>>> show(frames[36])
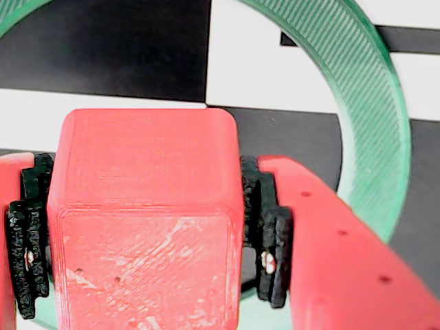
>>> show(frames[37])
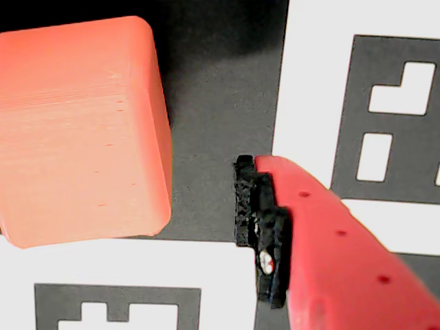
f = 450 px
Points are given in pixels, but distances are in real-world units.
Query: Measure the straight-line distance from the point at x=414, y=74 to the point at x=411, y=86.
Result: roughly 2 millimetres
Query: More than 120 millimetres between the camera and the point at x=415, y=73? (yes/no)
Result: No
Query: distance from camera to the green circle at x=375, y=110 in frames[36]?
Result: Looks like 61 millimetres.
